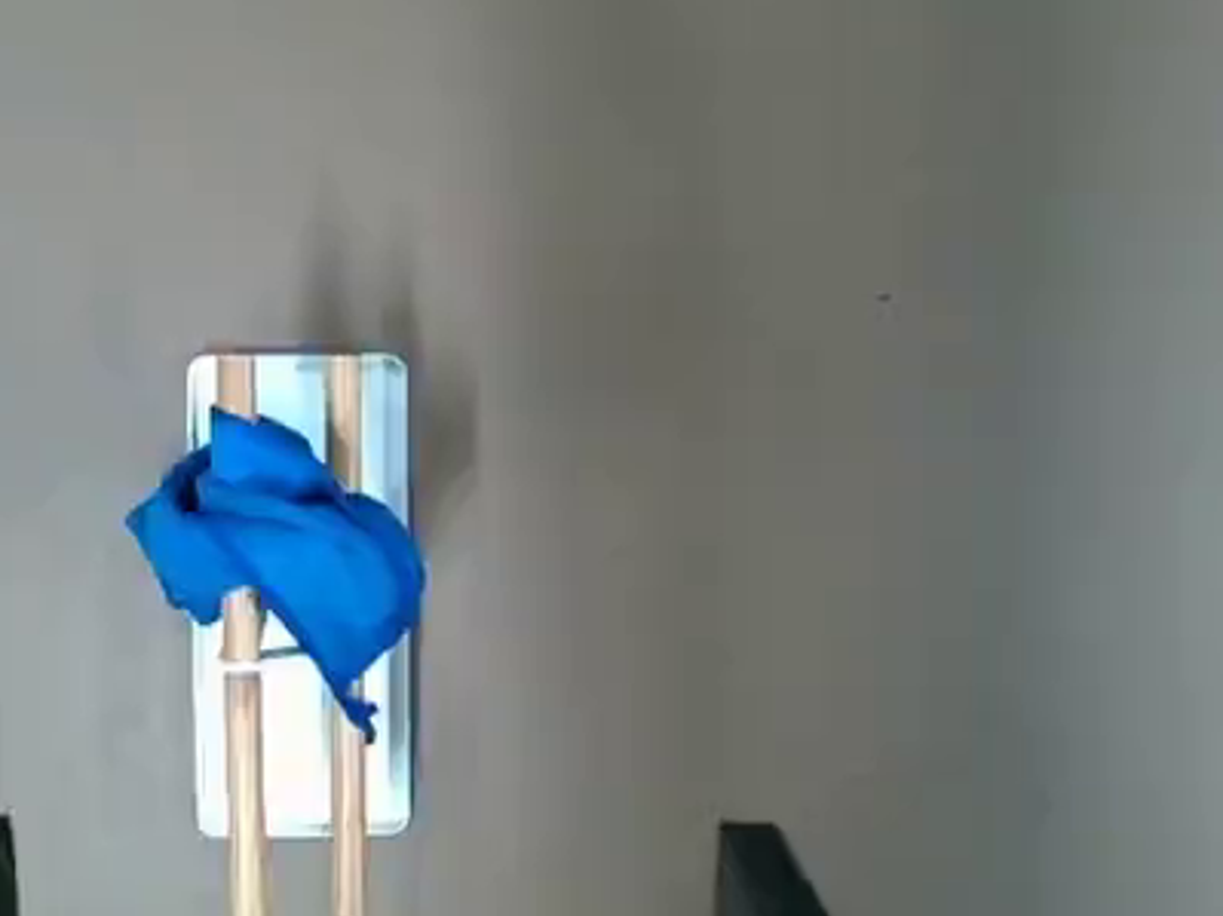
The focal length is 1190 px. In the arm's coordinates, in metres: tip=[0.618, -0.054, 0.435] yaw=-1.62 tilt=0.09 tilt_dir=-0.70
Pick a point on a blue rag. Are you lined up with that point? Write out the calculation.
Blue rag: at (280, 549)
Spot straight below the gripper: (386, 539)
Gap right in the picture ~ -0.039 m
Gap up in the picture ~ 0.000 m
Picture right, in the arm's axes = (cos(yaw), sin(yaw)) = (cos(-1.62), sin(-1.62)) = (-0.049, -0.999)
Picture up, in the arm's axes = (-sin(yaw), cos(yaw)) = (0.999, -0.049)
Move = gap right * picture right + gap up * picture up = -0.039 * (-0.049, -0.999) + 0.000 * (0.999, -0.049) = (0.002, 0.039) m
Goal = tip + move = (0.618, -0.054) + (0.002, 0.039) = (0.620, -0.015) m
Length of the move = sqrt(0.002**2 + 0.039**2) = 0.039 m
Lined up (within 0.02 m)? 0.039 >= 0.02, so no
